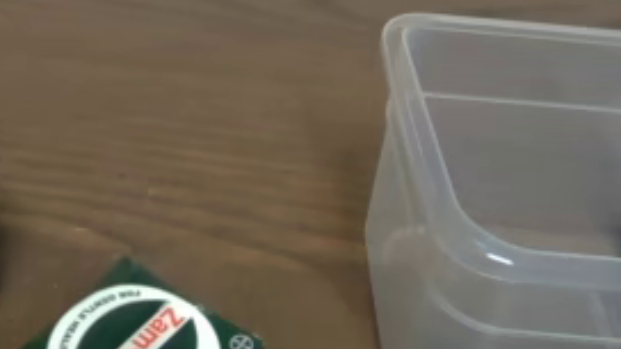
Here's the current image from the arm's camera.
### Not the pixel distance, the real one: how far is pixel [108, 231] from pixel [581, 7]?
404mm

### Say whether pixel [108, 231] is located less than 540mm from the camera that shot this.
yes

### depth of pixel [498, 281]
206mm

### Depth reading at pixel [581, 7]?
561mm

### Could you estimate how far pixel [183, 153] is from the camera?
360mm

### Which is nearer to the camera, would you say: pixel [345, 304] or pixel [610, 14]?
pixel [345, 304]

